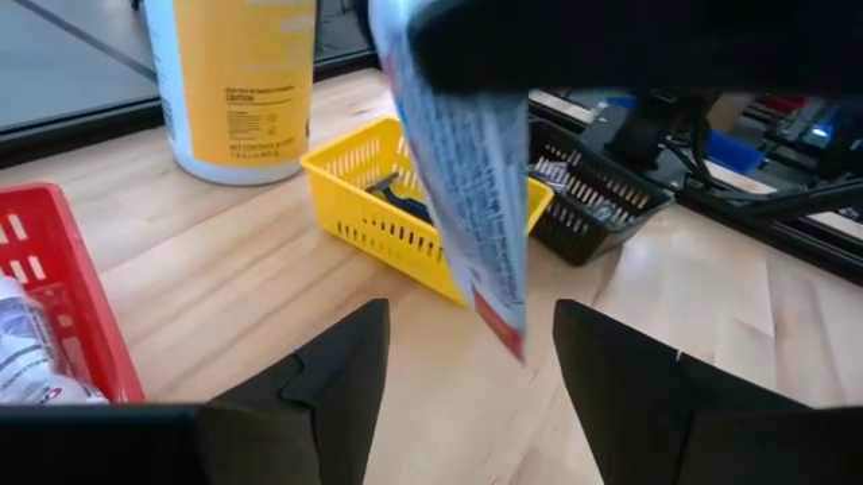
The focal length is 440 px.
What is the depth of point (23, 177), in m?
0.29
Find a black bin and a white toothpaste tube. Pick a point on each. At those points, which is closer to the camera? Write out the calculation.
Black bin: pixel (593, 189), depth ≈ 42.0 cm
White toothpaste tube: pixel (465, 177), depth ≈ 8.2 cm
Comparison: 8.2 < 42.0
Answer: white toothpaste tube
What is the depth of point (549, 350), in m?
0.28
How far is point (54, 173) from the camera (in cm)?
30.5
